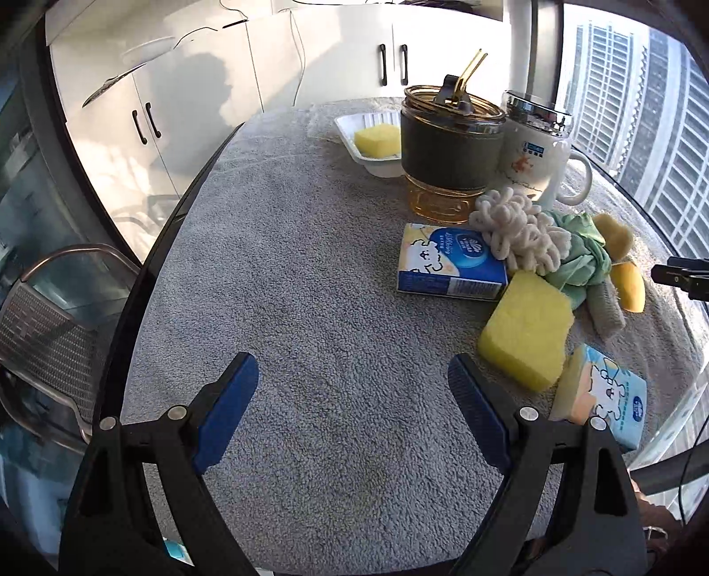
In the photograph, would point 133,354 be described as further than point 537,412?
Yes

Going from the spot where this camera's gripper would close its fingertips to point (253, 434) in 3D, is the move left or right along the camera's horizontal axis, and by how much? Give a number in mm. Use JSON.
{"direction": "left", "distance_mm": 56}

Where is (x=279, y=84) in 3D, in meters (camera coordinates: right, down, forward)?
(-0.197, -0.545, 0.585)

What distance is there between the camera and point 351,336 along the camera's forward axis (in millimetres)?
171

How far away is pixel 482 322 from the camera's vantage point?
168mm

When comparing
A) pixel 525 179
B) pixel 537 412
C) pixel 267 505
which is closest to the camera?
pixel 537 412

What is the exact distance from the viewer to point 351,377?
0.501 feet

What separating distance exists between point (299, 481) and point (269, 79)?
82.5 centimetres

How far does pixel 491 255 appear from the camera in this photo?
0.554ft

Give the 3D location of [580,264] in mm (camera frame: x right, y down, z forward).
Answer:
(162, -13, 144)

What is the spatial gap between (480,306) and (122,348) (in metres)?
0.30

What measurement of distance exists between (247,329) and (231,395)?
101mm

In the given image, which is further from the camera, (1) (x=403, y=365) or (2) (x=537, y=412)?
(1) (x=403, y=365)

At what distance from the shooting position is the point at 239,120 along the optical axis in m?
0.65

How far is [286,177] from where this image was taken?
0.31m

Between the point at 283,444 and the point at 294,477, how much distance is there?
0.02 meters

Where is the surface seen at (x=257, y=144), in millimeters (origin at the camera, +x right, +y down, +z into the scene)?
(-163, -240, 410)

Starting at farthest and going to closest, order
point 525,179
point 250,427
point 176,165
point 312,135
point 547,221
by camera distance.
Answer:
point 176,165 → point 312,135 → point 525,179 → point 547,221 → point 250,427

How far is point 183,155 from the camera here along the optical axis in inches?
27.04

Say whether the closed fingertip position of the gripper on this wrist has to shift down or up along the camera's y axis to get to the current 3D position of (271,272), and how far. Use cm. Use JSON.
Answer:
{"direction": "up", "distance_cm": 4.4}

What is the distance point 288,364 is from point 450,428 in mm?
103

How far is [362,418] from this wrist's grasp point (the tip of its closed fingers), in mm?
40

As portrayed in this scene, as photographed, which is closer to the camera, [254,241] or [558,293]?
[558,293]

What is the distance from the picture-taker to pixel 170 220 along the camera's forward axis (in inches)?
11.47

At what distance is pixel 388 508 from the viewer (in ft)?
0.34

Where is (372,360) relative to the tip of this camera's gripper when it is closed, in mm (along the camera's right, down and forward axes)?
(13, 11, 28)

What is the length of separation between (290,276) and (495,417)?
0.566 feet
